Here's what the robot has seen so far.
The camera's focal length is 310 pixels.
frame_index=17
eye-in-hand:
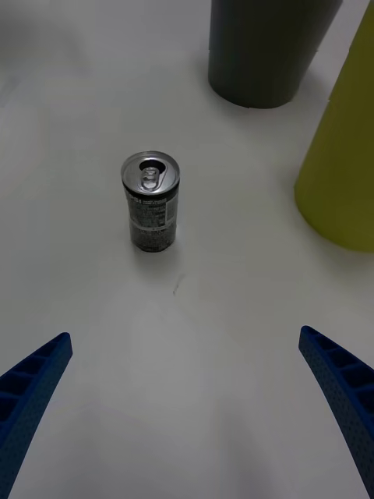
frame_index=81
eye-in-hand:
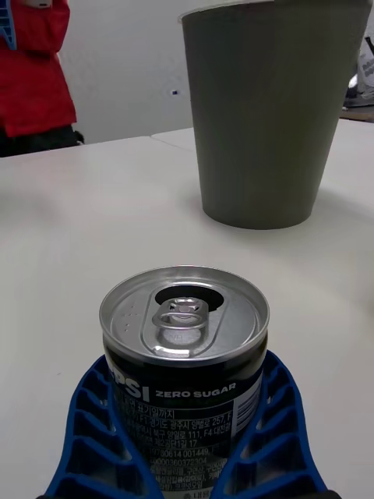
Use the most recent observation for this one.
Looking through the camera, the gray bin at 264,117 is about 12.1 inches away.
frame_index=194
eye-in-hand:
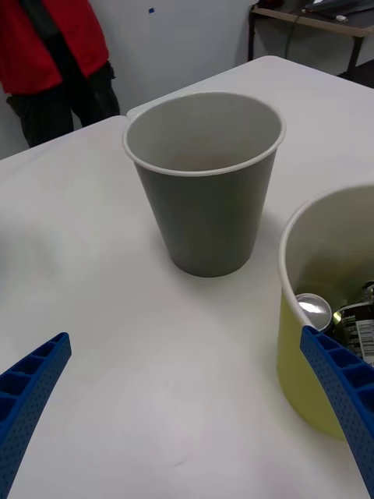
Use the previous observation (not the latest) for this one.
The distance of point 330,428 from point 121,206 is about 15.2 inches.
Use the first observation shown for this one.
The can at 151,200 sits 10.4 inches from the camera.
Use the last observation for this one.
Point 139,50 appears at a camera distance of 65.3 inches.
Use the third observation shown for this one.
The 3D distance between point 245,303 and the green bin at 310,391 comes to 7.6 inches.
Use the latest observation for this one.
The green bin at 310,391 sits 11.4 inches from the camera.
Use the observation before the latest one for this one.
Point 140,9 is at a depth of 60.2 inches.
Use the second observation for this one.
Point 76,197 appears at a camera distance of 19.7 inches.
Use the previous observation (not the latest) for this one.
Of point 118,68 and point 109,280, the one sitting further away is point 118,68.
